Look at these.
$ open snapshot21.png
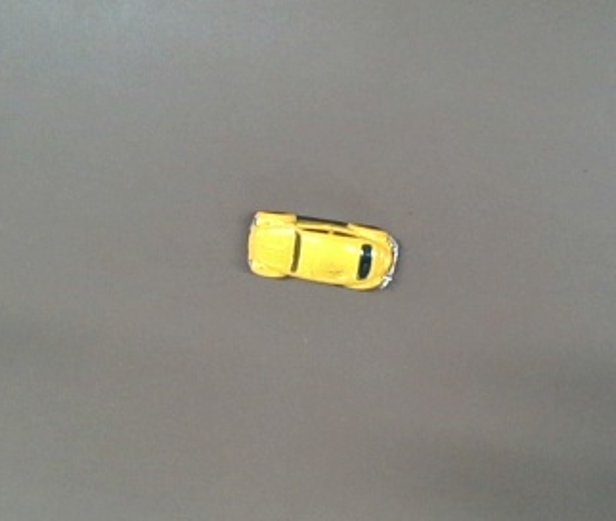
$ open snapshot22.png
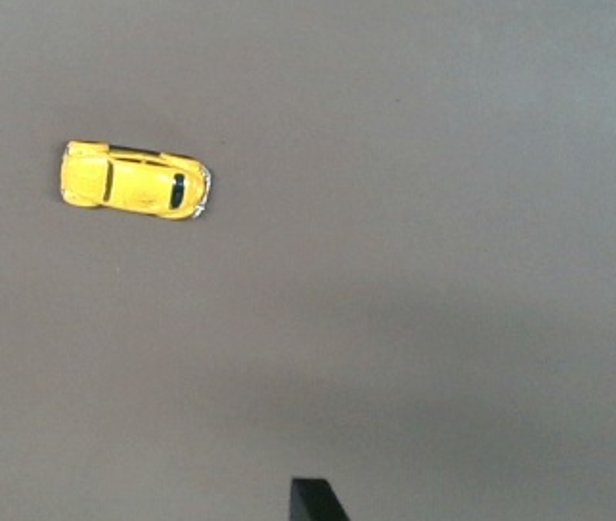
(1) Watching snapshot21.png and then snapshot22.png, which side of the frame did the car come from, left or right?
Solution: right
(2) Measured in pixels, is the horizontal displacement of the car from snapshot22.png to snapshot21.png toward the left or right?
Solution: right
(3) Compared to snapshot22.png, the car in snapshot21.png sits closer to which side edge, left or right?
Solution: right
